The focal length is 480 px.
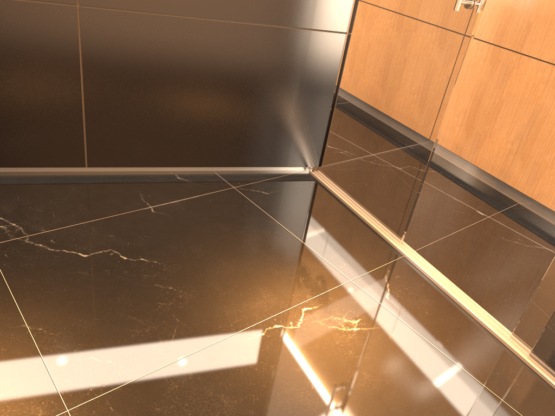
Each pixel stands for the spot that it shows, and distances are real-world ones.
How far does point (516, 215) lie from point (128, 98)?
2.57 meters

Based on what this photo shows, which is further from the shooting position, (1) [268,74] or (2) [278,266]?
(1) [268,74]

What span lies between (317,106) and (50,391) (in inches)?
84.5

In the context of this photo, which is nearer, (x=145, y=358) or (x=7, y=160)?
(x=145, y=358)

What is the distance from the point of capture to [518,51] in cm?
319

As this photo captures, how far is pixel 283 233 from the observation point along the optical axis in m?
2.60

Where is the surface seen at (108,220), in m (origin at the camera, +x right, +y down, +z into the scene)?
(-0.86, 0.06, 2.45)

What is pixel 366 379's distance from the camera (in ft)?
5.96

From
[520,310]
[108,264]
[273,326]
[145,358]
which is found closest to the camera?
[145,358]

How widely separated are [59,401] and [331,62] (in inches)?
88.9

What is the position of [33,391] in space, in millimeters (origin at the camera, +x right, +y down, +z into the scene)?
(-792, 598, 1562)

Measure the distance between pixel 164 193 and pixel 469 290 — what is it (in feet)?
5.64

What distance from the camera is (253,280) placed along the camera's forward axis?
7.26 feet

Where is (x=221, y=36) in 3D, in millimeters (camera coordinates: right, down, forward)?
(-302, -934, 2617)

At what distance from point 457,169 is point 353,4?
1.64 m

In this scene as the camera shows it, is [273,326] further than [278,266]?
No

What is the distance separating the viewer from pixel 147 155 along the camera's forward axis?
2.85 meters

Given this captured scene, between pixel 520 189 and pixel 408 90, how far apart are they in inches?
54.9

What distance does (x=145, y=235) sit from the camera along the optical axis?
239cm

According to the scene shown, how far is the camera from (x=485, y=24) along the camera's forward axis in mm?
3374

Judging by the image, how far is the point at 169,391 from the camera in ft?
5.39

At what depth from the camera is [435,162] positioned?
381cm

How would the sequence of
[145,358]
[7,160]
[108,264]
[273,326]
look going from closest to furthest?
[145,358] → [273,326] → [108,264] → [7,160]
